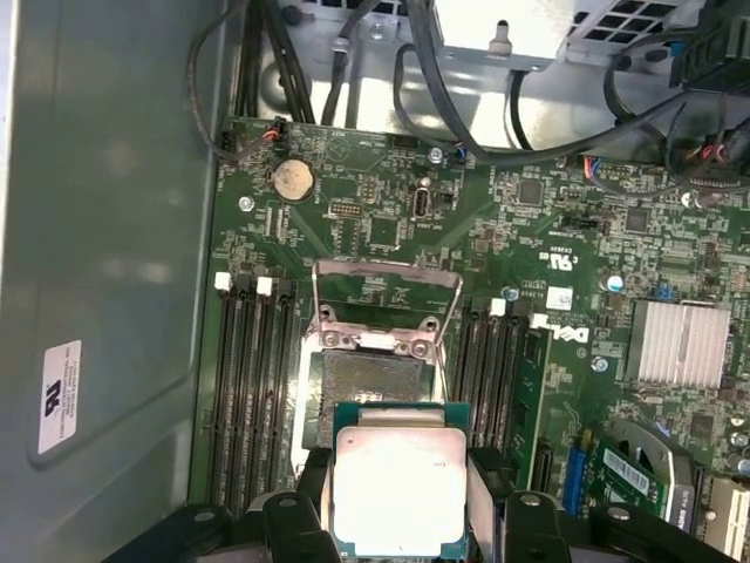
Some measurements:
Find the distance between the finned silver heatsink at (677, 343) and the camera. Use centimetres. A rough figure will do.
~24 centimetres.
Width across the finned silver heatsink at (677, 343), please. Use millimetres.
~47 millimetres.
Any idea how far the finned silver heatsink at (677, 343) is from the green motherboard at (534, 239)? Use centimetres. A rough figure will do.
~9 centimetres.
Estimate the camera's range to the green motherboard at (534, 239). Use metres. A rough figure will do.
~0.25 metres.
